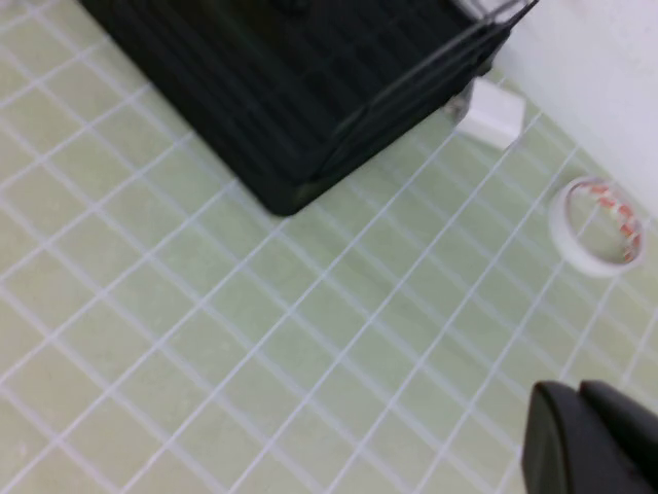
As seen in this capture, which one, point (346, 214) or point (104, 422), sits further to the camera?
point (346, 214)

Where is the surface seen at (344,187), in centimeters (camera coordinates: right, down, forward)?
(1.5, -5.9, 50.6)

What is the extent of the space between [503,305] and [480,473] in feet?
0.45

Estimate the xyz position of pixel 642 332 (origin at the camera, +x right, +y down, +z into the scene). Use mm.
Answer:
(280, 64, 559)

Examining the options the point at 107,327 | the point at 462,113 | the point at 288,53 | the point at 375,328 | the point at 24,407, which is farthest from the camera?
the point at 462,113

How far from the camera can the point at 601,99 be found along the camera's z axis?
0.59 meters

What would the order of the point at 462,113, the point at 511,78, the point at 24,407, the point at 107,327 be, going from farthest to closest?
the point at 511,78, the point at 462,113, the point at 107,327, the point at 24,407

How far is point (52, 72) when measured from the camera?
45.2 centimetres

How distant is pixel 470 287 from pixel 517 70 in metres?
0.24

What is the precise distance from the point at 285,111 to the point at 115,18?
0.460 feet

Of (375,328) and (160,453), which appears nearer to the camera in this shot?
(160,453)

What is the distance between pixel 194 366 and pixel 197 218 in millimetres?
108

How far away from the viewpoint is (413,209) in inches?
20.57

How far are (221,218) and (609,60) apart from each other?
376 millimetres

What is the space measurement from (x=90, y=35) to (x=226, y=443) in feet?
1.04

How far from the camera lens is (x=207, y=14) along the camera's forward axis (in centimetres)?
49.4

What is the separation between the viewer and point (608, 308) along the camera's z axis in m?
0.56

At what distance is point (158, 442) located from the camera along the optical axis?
1.263 feet

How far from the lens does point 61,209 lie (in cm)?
42.0

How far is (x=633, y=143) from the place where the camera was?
59.7 centimetres

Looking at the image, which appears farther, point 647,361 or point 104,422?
point 647,361

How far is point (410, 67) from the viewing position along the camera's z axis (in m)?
0.55

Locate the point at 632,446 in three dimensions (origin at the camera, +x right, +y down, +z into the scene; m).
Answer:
(0.045, 0.027, 0.093)
